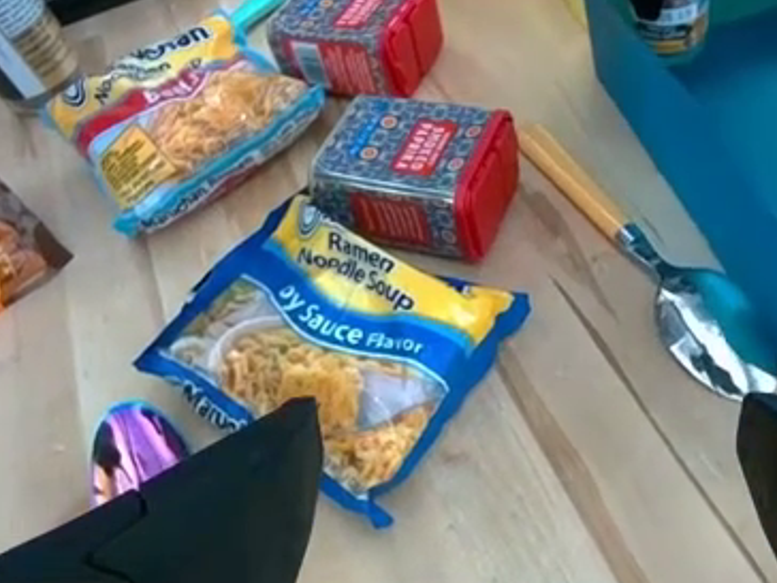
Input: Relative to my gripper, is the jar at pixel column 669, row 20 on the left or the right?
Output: right
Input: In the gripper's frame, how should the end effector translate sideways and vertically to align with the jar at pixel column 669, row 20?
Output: 0.084m to the right; 0.073m up
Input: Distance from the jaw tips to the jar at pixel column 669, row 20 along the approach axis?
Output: approx. 0.294m
